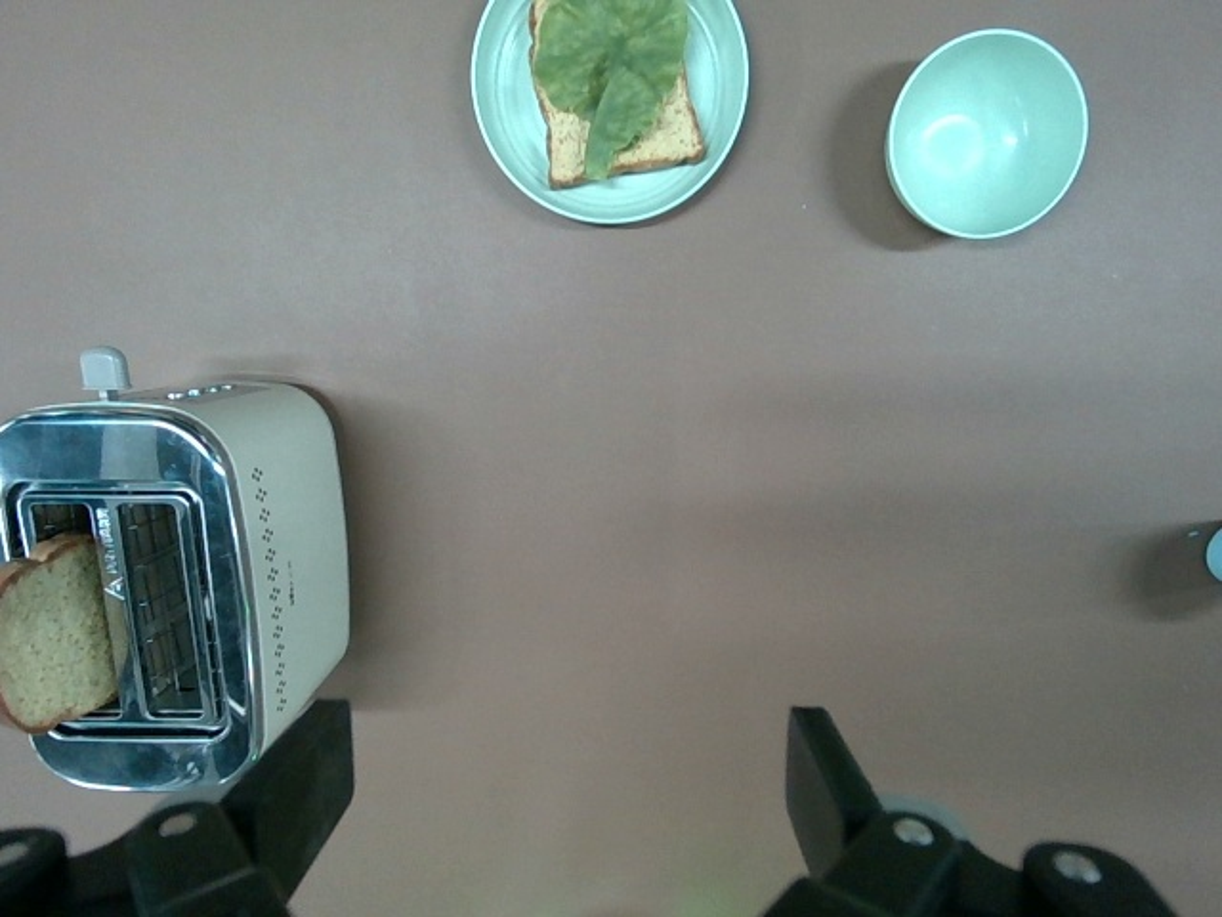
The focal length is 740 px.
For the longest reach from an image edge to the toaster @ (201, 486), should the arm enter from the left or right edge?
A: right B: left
A

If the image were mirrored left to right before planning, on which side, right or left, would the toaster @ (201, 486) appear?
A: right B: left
A

